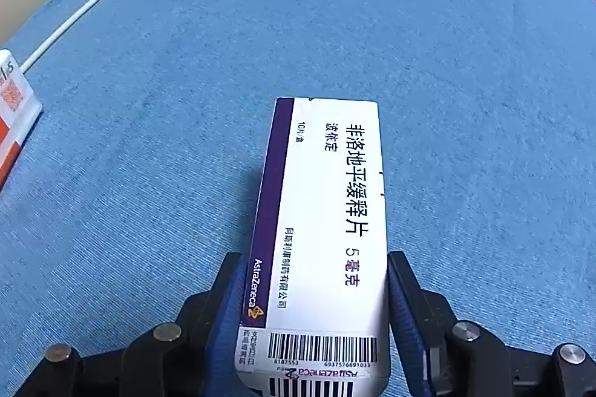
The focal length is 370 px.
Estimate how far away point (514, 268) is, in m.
0.17
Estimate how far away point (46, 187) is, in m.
0.21
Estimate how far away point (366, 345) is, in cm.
9.9
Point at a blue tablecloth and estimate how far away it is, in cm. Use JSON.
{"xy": [493, 114], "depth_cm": 24.3}
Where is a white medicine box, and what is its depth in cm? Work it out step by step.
Position in the image: (324, 235)
Edge pixels: (251, 247), (387, 254)
Apparent span = √((387 - 251)² + (254 - 247)²) = 136 px
Actual span ≈ 4.5 cm
Depth = focal length × actual span / apparent span = 370 × 4.5 / 136 = 12.2 cm
